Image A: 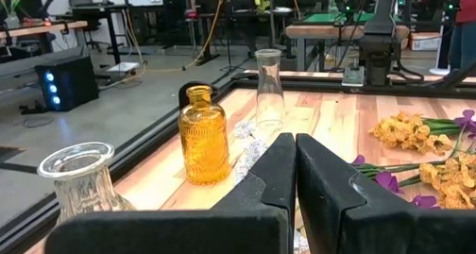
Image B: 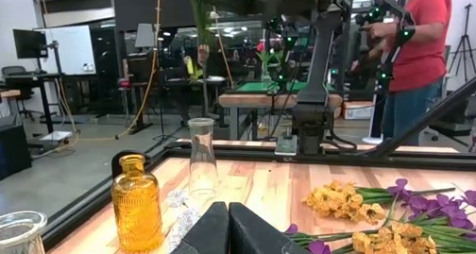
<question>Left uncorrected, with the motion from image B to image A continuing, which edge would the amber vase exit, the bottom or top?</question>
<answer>top</answer>
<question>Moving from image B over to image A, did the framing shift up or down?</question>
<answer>down</answer>
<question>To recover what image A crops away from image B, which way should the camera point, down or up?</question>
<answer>up</answer>
